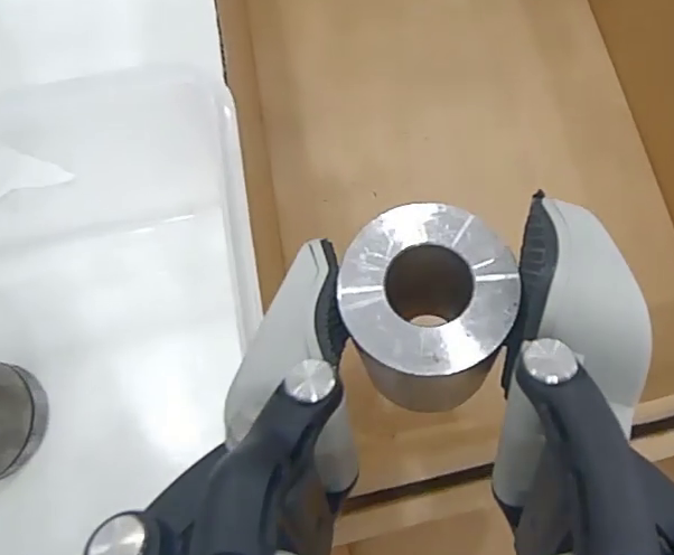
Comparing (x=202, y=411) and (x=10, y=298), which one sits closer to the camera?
(x=202, y=411)

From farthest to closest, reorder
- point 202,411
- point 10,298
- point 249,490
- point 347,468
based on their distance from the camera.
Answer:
point 10,298
point 202,411
point 347,468
point 249,490

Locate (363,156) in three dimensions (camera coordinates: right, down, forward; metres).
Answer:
(0.011, -0.063, 0.276)

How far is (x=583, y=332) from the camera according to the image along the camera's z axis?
9.2 cm

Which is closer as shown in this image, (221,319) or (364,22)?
(221,319)

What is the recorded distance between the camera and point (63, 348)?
27.2 centimetres

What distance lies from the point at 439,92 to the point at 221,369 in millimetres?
178

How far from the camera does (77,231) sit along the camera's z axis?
28.3 cm

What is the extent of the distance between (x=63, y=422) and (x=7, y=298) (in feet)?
0.22

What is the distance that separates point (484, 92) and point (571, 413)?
0.785 ft

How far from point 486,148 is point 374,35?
92 mm

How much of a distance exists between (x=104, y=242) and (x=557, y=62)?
0.26 meters

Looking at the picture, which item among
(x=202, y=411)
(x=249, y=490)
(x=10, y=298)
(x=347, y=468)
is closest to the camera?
(x=249, y=490)

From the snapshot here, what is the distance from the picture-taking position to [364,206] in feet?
0.88

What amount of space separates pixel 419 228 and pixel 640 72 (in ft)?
0.73

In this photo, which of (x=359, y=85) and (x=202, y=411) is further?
(x=359, y=85)

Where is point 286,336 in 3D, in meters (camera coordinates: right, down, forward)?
(-0.010, 0.011, 0.104)

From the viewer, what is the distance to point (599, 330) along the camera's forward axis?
0.300 ft

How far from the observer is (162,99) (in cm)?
19.8

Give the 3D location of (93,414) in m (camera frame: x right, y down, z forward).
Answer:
(-0.107, 0.060, 0.264)

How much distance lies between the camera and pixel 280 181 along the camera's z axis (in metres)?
0.28

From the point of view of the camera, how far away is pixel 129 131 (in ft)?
0.71

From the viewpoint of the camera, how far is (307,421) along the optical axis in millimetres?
87
